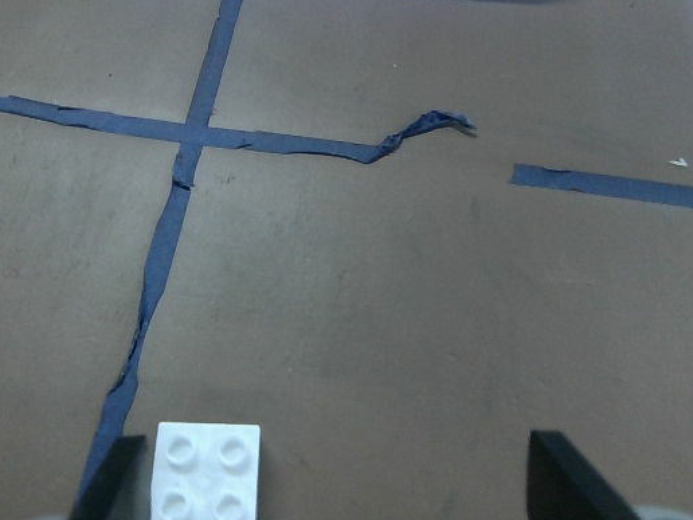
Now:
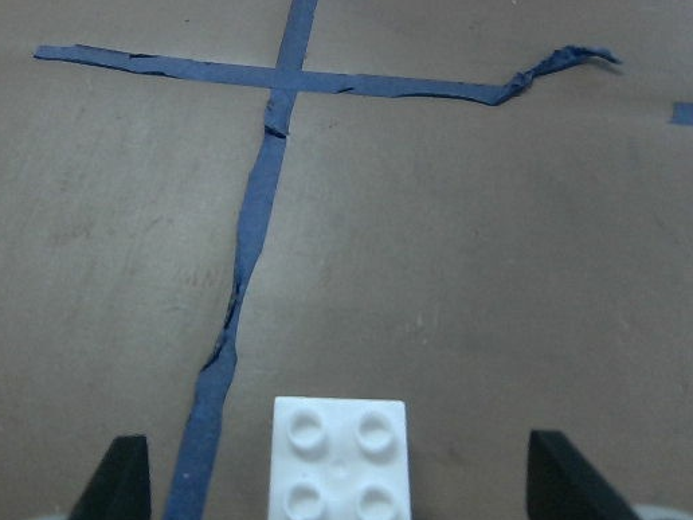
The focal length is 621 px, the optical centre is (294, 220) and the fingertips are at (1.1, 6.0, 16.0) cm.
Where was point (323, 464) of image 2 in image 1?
[193, 475]
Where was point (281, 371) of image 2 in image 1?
[172, 395]
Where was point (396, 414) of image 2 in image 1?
[251, 436]
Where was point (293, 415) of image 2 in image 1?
[171, 438]
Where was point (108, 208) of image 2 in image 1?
[34, 252]
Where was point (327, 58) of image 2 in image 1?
[230, 115]
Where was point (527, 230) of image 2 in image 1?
[381, 275]
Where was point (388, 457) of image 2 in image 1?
[242, 470]
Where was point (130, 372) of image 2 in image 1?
[49, 396]
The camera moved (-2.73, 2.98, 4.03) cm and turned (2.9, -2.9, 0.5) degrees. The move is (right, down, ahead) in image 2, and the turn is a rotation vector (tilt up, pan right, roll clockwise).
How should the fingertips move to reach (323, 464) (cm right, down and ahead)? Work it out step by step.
Same point in image 1: (193, 475)
Lens distortion: small
With the camera's turn undone = (193, 475) rotated by (-2.9, 2.9, -0.5) degrees = (226, 511)
Shift in x = 226 - 323 = -97 px
Pixels from centre = 226 - 294 = -68 px
Depth = (focal length · move right - pixels from centre · move ahead) / shift = (621 · (-2.73) - (-68) · 4.03) / (-97) = (-1695.33 - (-274.04)) / (-97) = -1421.29 / (-97) = 14.7 cm
Right of the camera = (x - centre x) · depth / focal length = (323 - 294) · 14.7 / 621 = 0.7 cm
Down from the camera = (y - centre y) · depth / focal length = (464 - 220) · 14.7 / 621 = 5.8 cm
From the fingertips = (right, down, depth) - fingertips = (0.7, 5.8, 14.7) - (1.1, 6.0, 16.0) = (-0.4, -0.2, -1.3) cm
Between the fingers? yes
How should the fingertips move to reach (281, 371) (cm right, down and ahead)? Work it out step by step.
Same point in image 1: (172, 395)
Lens distortion: small
With the camera's turn undone = (172, 395) rotated by (-2.9, 2.9, -0.5) degrees = (204, 429)
Shift in x = 204 - 281 = -77 px
Pixels from centre = 204 - 294 = -90 px
Depth = (focal length · move right - pixels from centre · move ahead) / shift = (621 · (-2.73) - (-90) · 4.03) / (-77) = (-1695.33 - (-362.7)) / (-77) = -1332.63 / (-77) = 17.3 cm
Right of the camera = (x - centre x) · depth / focal length = (281 - 294) · 17.3 / 621 = -0.4 cm
Down from the camera = (y - centre y) · depth / focal length = (371 - 220) · 17.3 / 621 = 4.2 cm
From the fingertips = (right, down, depth) - fingertips = (-0.4, 4.2, 17.3) - (1.1, 6.0, 16.0) = (-1.5, -1.8, 1.3) cm
Between the fingers? no
